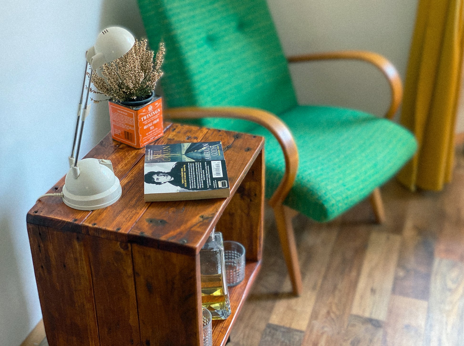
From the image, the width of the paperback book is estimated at 0.12 m.
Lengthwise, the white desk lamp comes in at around 0.36 m.
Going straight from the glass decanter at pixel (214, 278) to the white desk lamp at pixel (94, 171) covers 0.40 m.
